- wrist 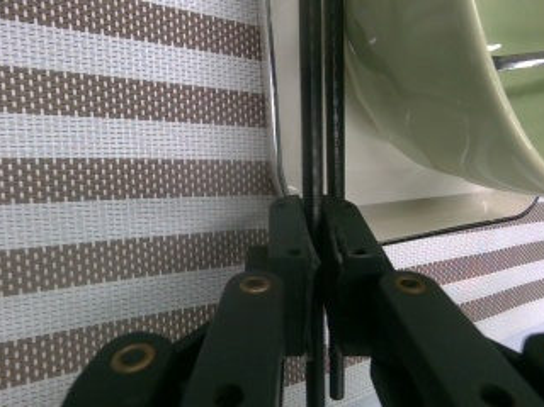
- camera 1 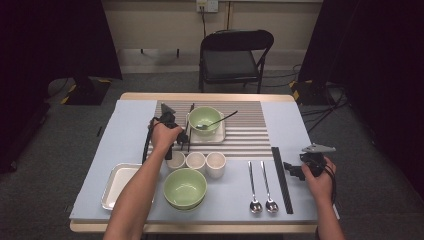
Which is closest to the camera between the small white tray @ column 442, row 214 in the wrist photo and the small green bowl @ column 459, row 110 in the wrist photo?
the small green bowl

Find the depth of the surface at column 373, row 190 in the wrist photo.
14.5 centimeters

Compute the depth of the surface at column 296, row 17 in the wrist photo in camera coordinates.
12.7 centimeters

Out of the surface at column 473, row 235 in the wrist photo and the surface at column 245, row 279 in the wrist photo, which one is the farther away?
the surface at column 473, row 235 in the wrist photo

